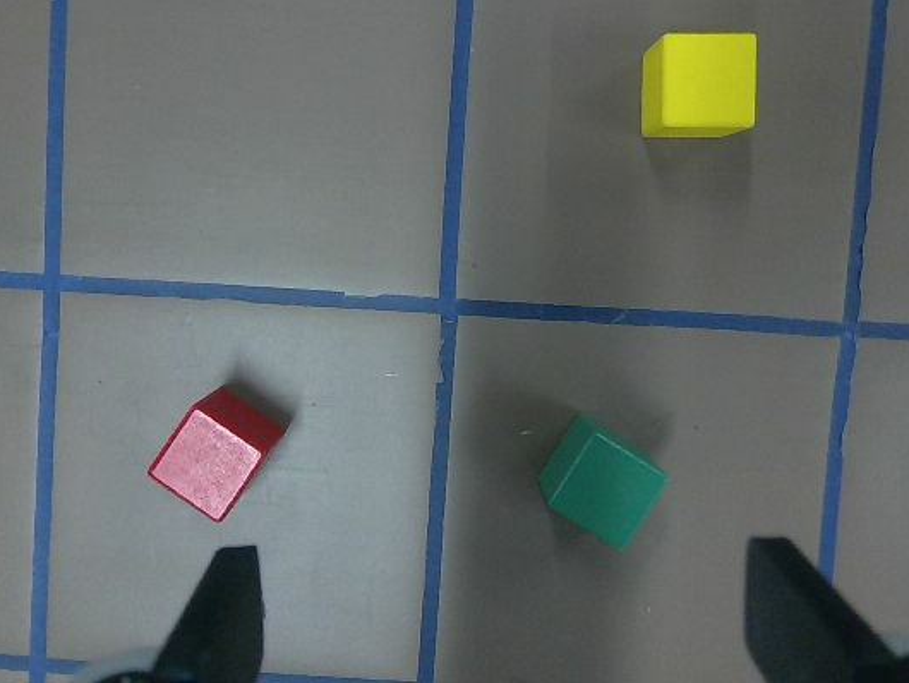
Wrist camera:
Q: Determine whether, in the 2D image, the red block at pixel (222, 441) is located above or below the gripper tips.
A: above
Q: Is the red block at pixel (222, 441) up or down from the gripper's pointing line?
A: down
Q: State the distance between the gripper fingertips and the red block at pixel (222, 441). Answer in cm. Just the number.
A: 30.0
